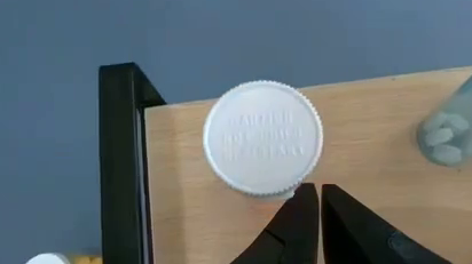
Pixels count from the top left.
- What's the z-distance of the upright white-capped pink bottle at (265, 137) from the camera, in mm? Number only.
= 85
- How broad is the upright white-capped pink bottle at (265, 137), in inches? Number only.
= 1.1
